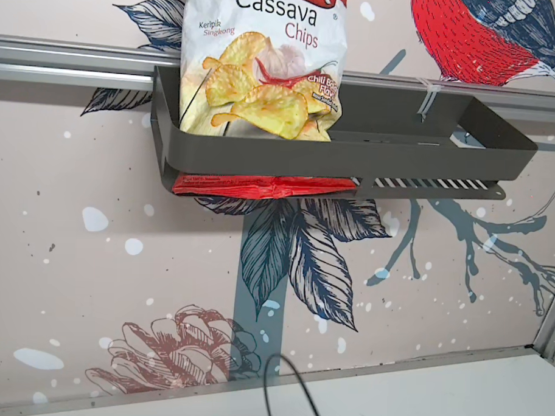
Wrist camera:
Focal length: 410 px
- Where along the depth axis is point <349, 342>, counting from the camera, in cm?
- Estimated at 72 centimetres.
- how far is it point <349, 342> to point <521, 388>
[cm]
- Estimated: 29 centimetres.
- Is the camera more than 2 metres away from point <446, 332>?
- No.
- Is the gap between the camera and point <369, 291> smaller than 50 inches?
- Yes.
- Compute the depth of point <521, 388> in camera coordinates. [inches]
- Close to 29 inches.
